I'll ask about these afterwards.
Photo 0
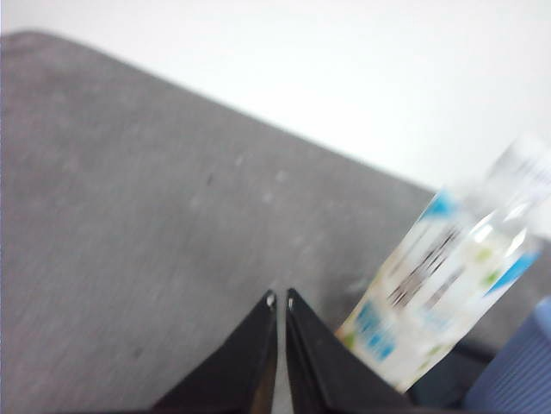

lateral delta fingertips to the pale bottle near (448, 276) It's 9.1 cm to the right.
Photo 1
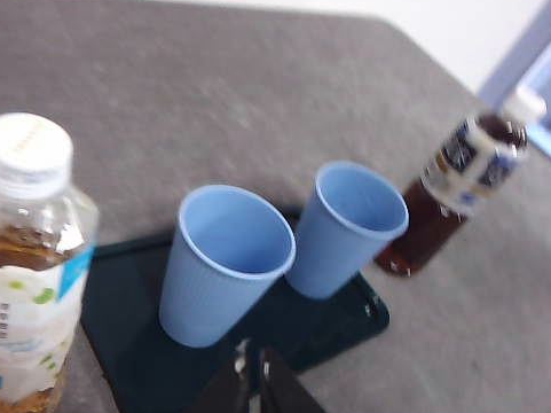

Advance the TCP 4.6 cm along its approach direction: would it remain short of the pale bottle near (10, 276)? Yes
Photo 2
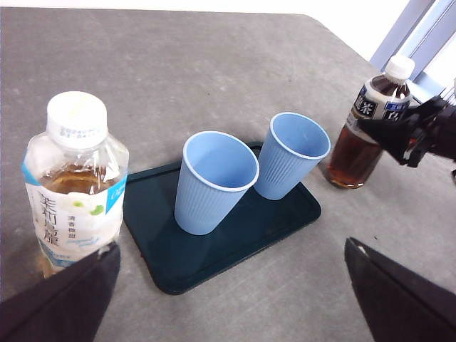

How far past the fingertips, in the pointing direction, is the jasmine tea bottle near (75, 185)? 7.4 cm ahead.
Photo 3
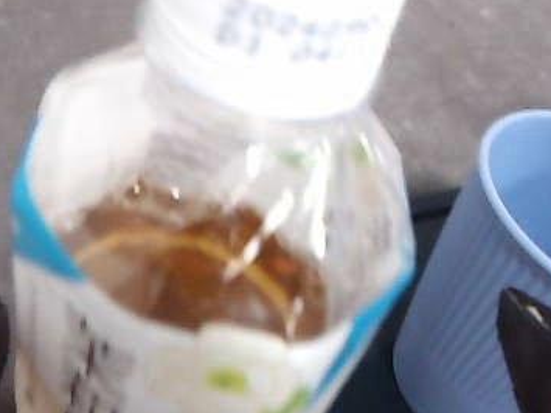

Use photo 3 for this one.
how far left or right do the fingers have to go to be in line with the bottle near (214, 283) Close to 0.6 cm to the left.
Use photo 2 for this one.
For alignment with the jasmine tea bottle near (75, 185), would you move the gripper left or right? Easy: left.
